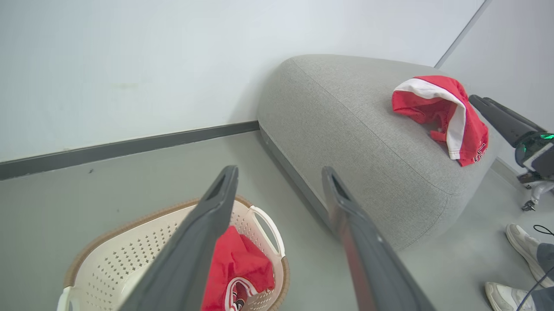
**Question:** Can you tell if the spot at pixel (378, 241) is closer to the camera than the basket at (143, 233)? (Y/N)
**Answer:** Y

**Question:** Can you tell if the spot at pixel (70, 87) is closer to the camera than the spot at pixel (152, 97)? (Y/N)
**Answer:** Y

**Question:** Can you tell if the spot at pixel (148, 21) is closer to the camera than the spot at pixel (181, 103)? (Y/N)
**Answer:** Y

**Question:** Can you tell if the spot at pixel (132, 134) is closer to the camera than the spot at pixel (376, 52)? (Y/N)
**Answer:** Y

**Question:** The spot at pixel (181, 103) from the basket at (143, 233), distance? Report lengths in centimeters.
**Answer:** Approximately 34.8 centimetres

